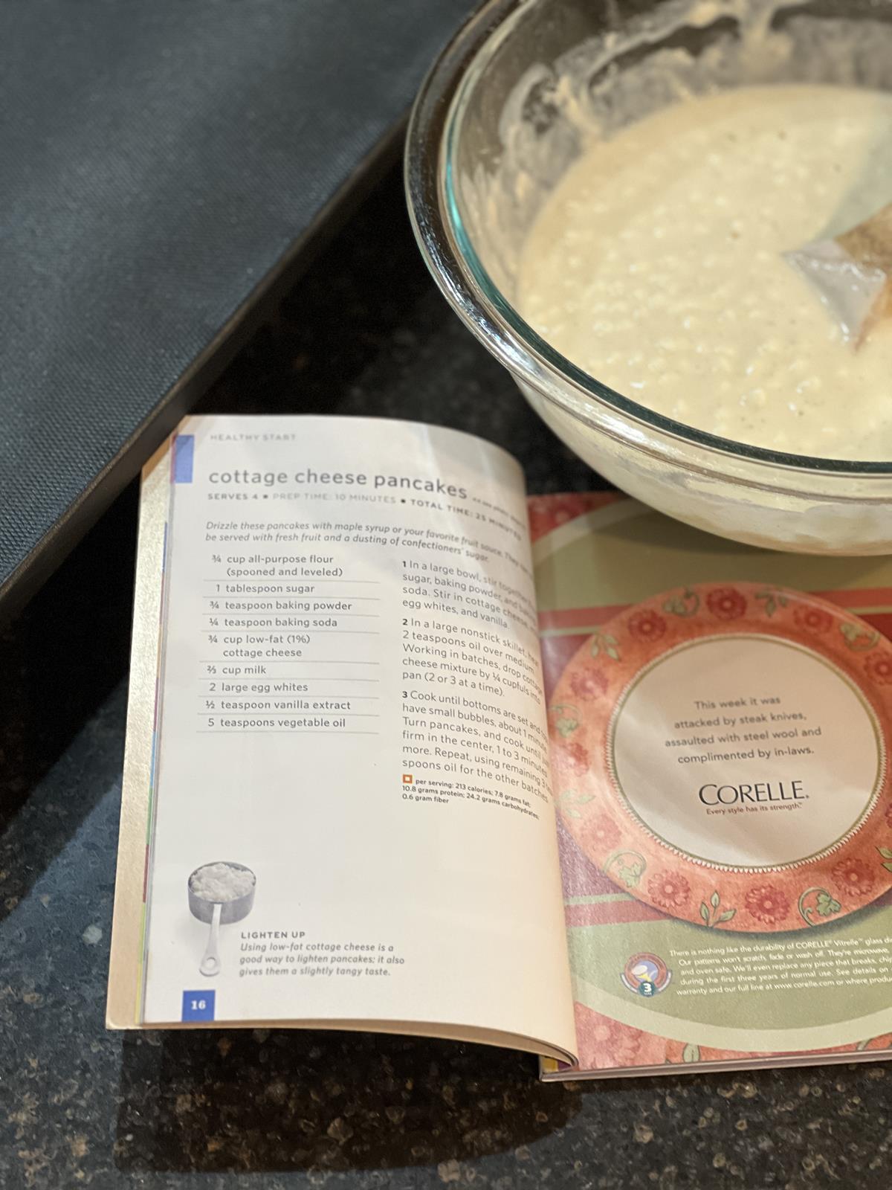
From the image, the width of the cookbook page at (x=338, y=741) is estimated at 0.119 m.
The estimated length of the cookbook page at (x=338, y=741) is 0.175 m.
